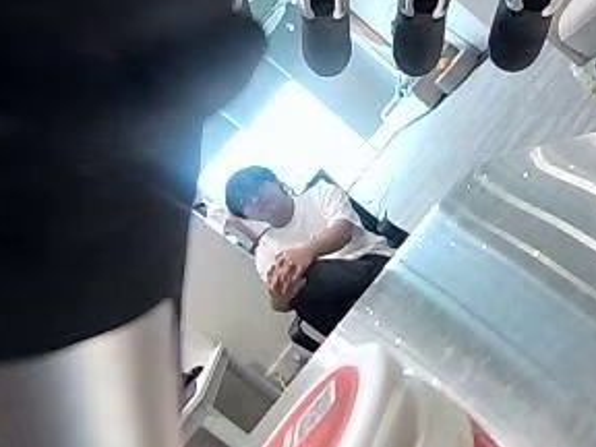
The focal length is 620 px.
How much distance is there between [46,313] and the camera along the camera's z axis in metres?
0.068

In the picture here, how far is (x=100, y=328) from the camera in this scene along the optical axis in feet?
0.234

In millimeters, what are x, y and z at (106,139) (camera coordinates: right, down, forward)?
(-18, -8, 59)

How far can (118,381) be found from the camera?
7.5 cm

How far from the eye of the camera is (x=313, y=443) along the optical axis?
10.7cm

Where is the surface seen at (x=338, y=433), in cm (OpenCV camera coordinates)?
(0.6, 3.3, 10.2)

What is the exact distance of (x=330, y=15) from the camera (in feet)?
0.588

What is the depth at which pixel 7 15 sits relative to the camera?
50 mm

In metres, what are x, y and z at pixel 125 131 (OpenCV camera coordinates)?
(-0.016, -0.009, 0.059)

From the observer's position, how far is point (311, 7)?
0.579 ft

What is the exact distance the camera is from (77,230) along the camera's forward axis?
6.4 cm

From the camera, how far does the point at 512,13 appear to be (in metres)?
0.167
